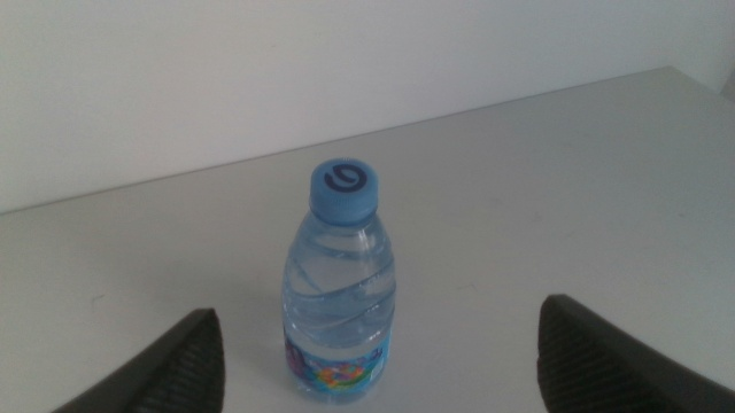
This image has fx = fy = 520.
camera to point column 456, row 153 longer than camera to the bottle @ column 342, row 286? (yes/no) yes
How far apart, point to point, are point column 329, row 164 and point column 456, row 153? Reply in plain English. It comes to 12 in.
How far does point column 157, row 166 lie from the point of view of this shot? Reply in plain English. The camera is 18 in from point column 157, row 166.
